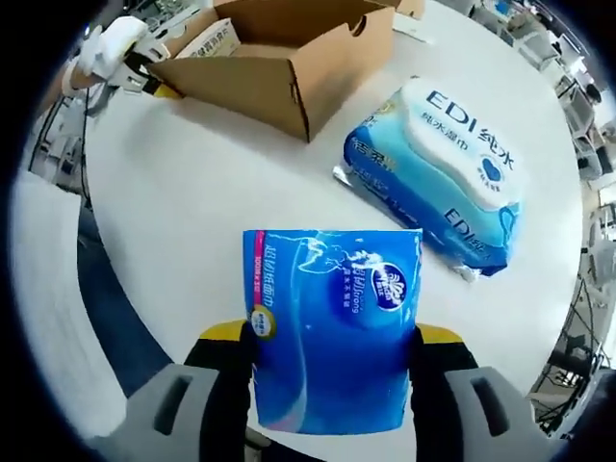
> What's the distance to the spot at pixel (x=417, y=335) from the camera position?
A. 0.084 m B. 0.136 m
A
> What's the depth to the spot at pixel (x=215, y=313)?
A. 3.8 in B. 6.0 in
B
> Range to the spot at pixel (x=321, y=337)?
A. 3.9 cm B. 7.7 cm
B
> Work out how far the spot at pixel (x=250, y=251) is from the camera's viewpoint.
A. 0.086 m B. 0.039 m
A
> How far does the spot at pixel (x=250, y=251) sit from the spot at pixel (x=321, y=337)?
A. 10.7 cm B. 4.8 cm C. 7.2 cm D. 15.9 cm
B
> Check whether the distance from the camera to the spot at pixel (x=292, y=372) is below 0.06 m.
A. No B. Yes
A
